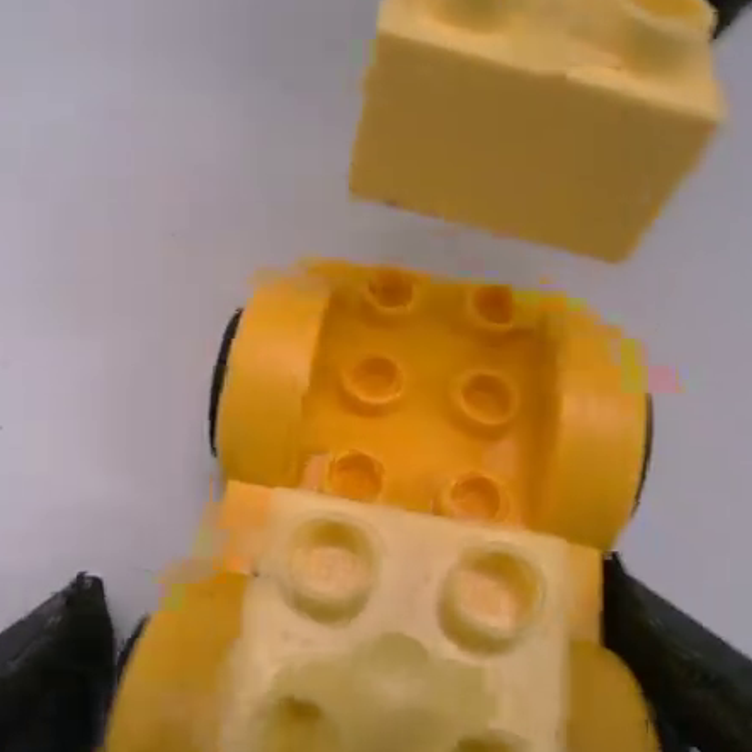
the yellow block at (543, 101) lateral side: Right.
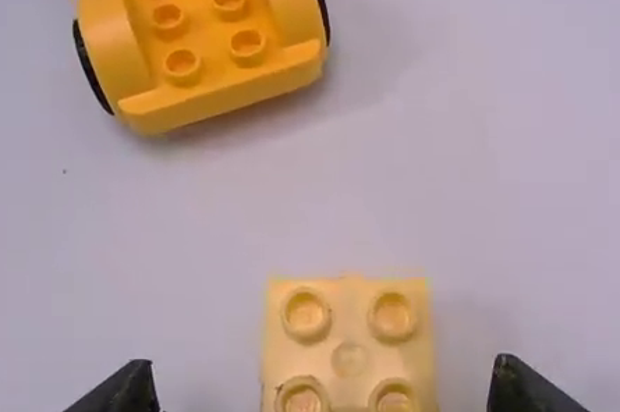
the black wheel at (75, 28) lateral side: Left.
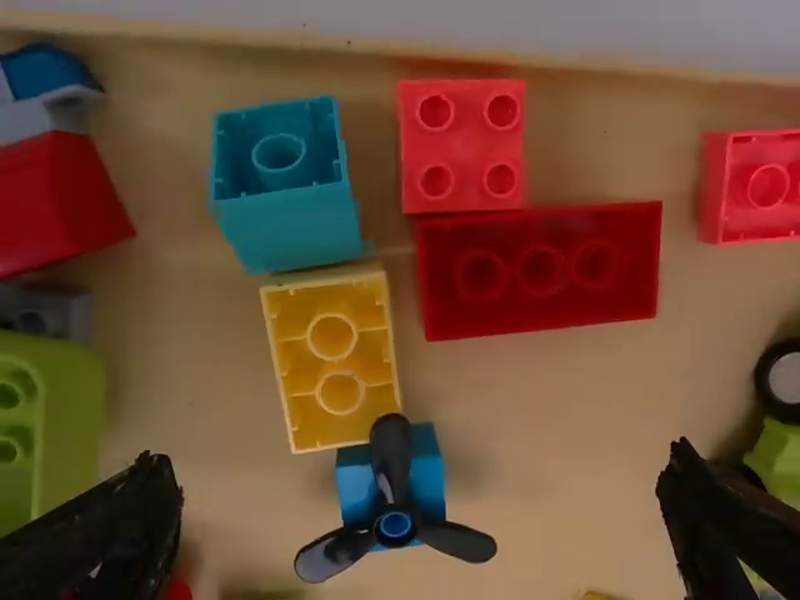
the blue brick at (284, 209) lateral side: Left.
